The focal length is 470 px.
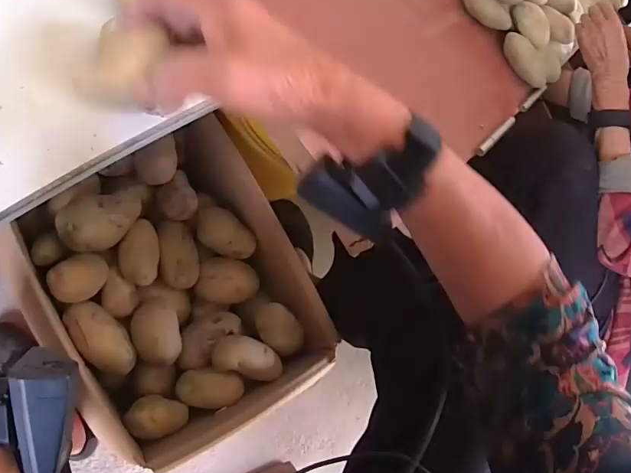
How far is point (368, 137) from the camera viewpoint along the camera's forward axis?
9.92 inches

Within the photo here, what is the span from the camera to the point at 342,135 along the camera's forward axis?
0.256 meters

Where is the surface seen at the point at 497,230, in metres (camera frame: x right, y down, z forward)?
(0.109, -0.003, 0.265)

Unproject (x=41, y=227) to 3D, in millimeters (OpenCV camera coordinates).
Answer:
(-334, -11, 507)

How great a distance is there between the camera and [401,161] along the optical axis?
0.838 feet

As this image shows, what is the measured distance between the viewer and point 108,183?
0.560 metres

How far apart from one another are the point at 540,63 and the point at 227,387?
2.005ft

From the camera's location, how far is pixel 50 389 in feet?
0.598

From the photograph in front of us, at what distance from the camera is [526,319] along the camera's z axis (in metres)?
0.267

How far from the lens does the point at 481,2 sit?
23.01 inches

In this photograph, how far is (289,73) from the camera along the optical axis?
9.13 inches

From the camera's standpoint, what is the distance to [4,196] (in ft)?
0.975

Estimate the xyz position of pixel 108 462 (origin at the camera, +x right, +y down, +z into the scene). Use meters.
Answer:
(-0.302, 0.357, 0.616)
